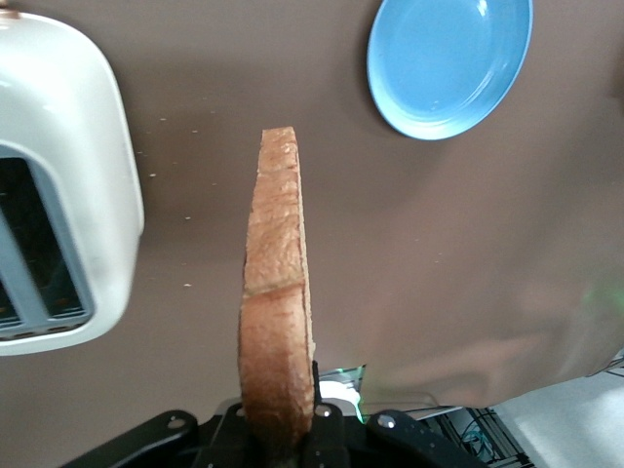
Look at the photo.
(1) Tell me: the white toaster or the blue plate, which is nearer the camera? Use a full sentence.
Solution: Comparing how far the white toaster and the blue plate are from the camera, the nearer is the white toaster.
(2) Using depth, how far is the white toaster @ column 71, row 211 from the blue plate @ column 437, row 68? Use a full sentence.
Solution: distance from the white toaster @ column 71, row 211 to the blue plate @ column 437, row 68 is roughly 39.8 centimeters
